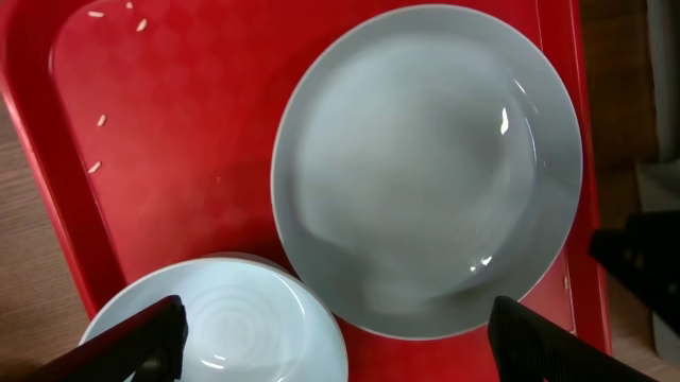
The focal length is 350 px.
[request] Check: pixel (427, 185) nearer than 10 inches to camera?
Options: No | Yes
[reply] Yes
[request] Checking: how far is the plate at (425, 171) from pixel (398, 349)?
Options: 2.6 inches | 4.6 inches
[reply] 4.6 inches
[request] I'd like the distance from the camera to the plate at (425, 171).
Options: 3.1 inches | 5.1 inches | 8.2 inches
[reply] 8.2 inches
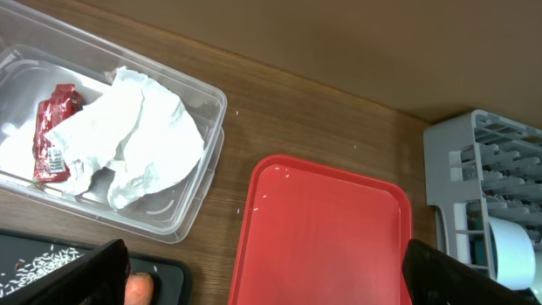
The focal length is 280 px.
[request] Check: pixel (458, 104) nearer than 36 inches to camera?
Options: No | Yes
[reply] Yes
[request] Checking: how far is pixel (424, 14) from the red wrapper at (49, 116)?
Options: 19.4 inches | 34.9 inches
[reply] 19.4 inches
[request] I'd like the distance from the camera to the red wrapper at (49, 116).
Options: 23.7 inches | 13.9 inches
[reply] 13.9 inches
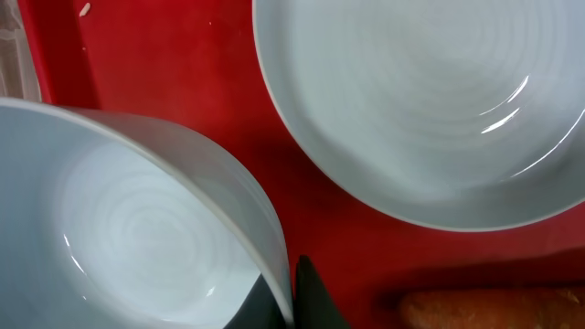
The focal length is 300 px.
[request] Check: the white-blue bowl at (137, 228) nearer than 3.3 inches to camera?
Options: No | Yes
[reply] No
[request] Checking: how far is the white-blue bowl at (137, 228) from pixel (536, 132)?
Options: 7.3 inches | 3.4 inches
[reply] 7.3 inches
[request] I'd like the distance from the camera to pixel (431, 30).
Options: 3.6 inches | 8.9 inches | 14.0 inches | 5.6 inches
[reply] 5.6 inches
